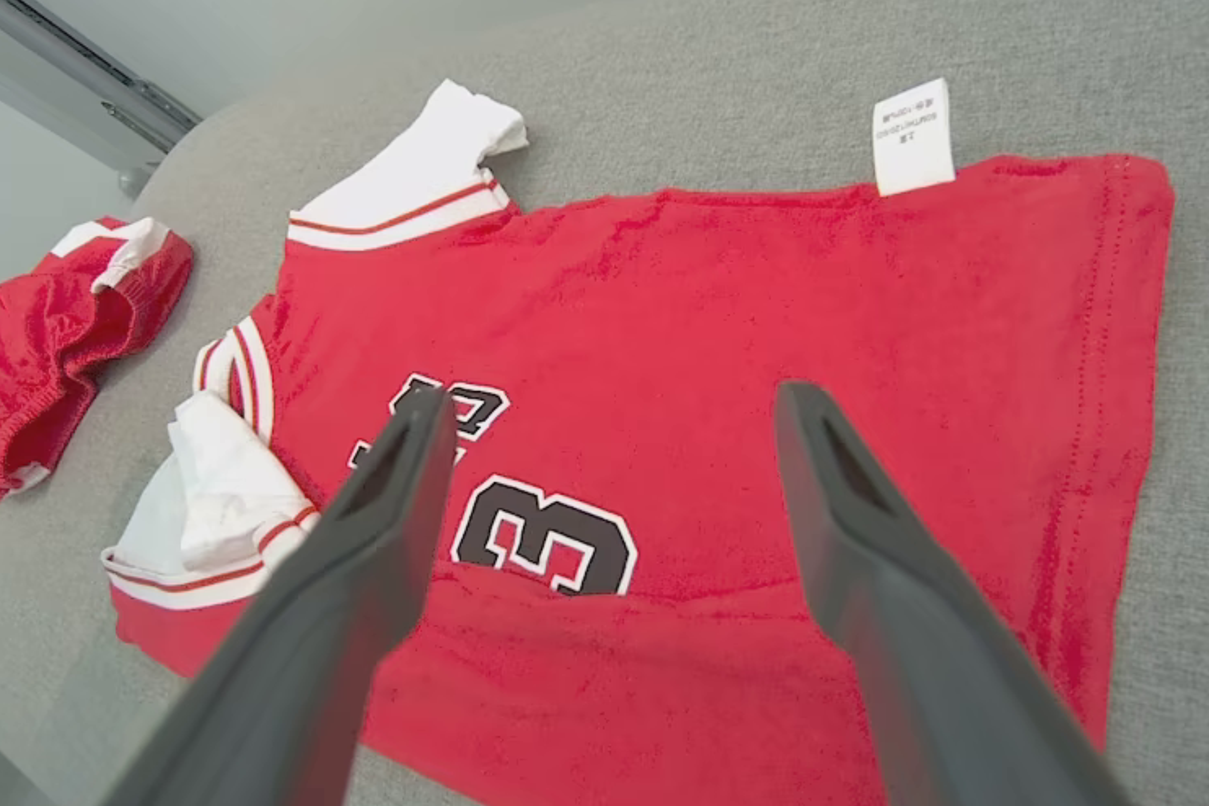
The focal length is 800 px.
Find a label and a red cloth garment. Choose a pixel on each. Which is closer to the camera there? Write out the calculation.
Label: pixel (914, 153), depth ≈ 26.1 cm
Red cloth garment: pixel (67, 316), depth ≈ 54.6 cm
Compare the depths: 26.1 < 54.6
Closer: label
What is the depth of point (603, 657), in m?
0.261
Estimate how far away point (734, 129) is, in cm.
34.9
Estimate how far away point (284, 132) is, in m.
0.594
